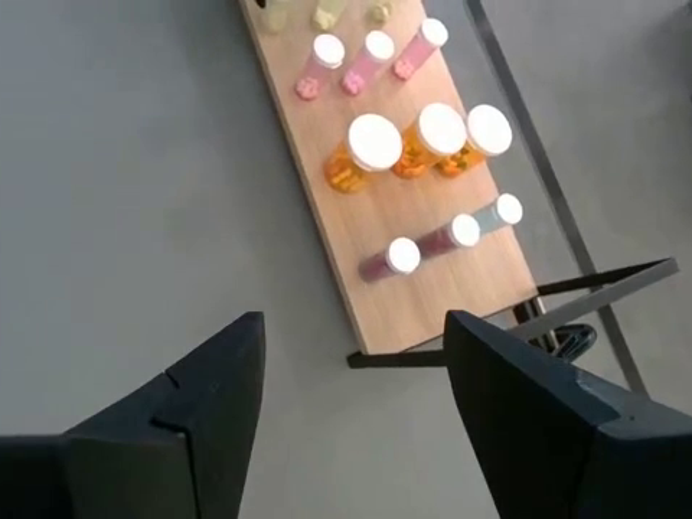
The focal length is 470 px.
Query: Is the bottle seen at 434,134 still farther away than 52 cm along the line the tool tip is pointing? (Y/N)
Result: N
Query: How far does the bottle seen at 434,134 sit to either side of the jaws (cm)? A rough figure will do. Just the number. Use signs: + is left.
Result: -8
